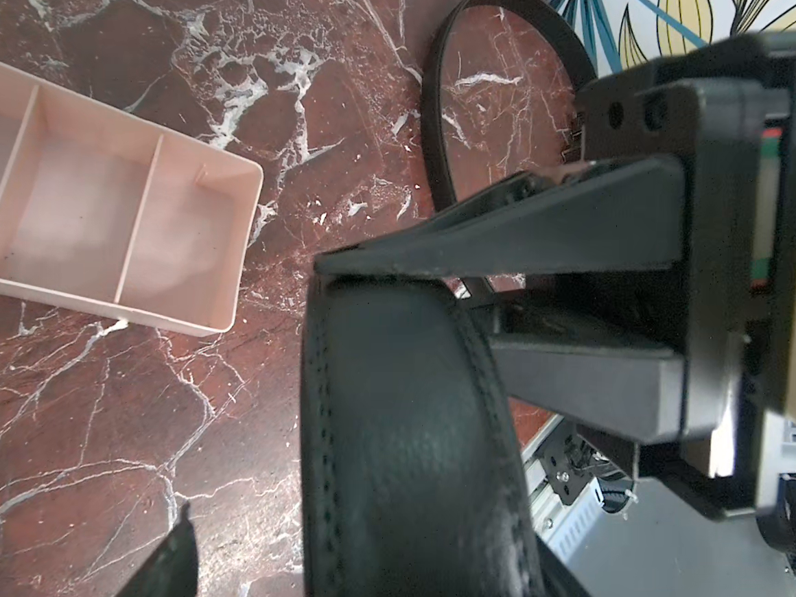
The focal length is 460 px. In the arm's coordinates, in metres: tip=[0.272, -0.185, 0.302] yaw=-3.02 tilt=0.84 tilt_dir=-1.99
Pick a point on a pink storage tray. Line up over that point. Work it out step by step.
Pink storage tray: at (237, 240)
Where the gripper would land: (348, 537)
Gap right in the picture ≈ 0.051 m (measured parallel to the ground, though from here the point appears left of the landing spot)
Gap up in the picture ≈ 0.140 m
Picture right, in the arm's axes = (cos(yaw), sin(yaw)) = (cos(-3.02), sin(-3.02)) = (-0.993, -0.121)
Picture up, in the arm's axes = (-sin(yaw), cos(yaw)) = (0.121, -0.993)
Move = gap right × picture right + gap up × picture up = 0.051 × (-0.993, -0.121) + 0.140 × (0.121, -0.993) = (-0.034, -0.145) m
Target = tip + move = (0.272, -0.185) + (-0.034, -0.145) = (0.238, -0.330) m
Distance to move = √((-0.034)² + (-0.145)²) = 0.149 m
Lined up already (within 0.02 m)? 0.149 ≥ 0.02, so no
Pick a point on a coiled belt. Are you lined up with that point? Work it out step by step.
Coiled belt: at (403, 471)
Where the gripper would land: (348, 537)
Gap right in the picture ≈ -0.004 m
Gap up in the picture ≈ 0.016 m
Picture right, in the arm's axes = (cos(yaw), sin(yaw)) = (cos(-3.02), sin(-3.02)) = (-0.993, -0.121)
Picture up, in the arm's axes = (-sin(yaw), cos(yaw)) = (0.121, -0.993)
Move = gap right × picture right + gap up × picture up = -0.004 × (-0.993, -0.121) + 0.016 × (0.121, -0.993) = (0.006, -0.015) m
Target = tip + move = (0.272, -0.185) + (0.006, -0.015) = (0.278, -0.200) m
Distance to move = √(0.006² + (-0.015)²) = 0.016 m
Lined up (within 0.02 m)? 0.016 < 0.02, so yes
